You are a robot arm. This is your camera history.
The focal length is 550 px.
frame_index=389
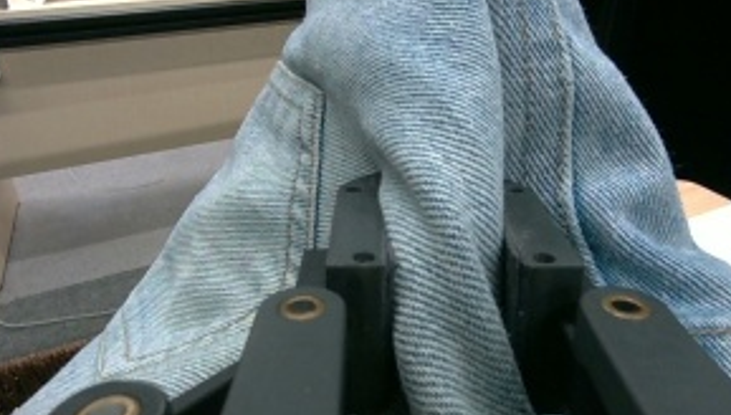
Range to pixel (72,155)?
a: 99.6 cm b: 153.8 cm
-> b
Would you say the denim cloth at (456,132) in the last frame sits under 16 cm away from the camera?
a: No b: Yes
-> b
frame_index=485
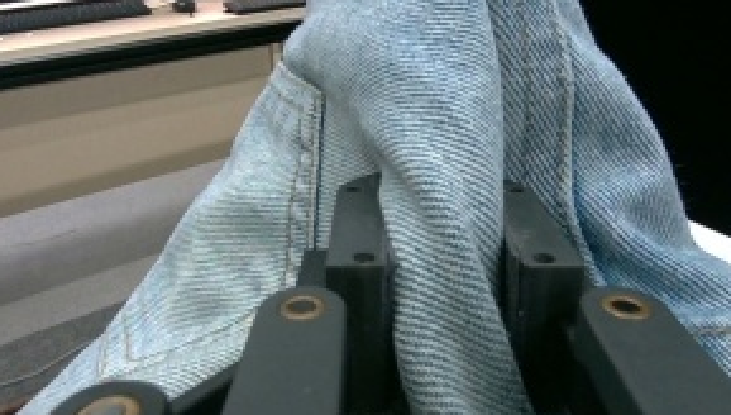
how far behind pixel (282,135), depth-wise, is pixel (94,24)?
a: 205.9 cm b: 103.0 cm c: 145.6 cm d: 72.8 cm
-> c
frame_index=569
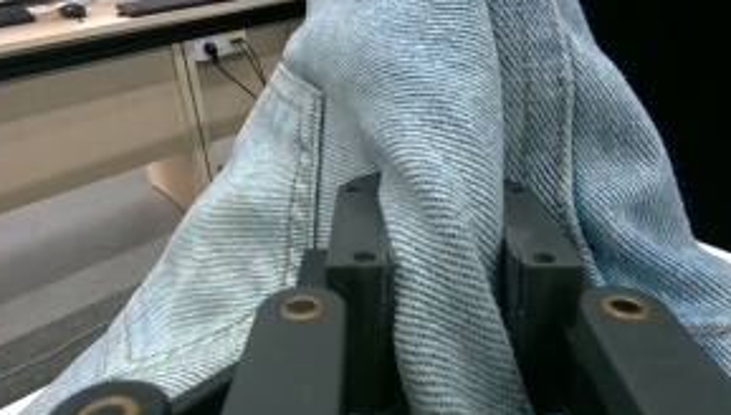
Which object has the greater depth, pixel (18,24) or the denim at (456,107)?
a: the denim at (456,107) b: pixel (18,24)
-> b
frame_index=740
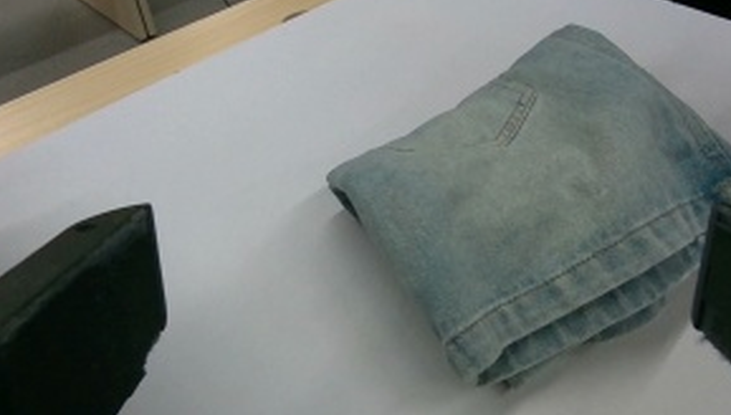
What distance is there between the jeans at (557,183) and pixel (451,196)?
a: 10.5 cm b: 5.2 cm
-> b
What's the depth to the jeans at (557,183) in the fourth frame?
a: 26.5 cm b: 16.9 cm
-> a
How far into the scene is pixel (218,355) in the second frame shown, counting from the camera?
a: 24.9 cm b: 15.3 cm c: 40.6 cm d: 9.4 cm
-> d
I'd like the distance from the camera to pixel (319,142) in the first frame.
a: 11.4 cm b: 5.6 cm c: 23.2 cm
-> a
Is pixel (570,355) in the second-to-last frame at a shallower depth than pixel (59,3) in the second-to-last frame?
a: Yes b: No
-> a
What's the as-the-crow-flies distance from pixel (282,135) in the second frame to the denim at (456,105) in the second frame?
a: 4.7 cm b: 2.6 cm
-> a
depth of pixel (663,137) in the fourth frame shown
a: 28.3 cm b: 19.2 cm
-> a
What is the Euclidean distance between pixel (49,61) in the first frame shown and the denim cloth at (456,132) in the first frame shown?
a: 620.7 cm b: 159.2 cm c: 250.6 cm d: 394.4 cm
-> b
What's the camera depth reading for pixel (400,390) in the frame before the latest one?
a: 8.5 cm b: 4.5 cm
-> a
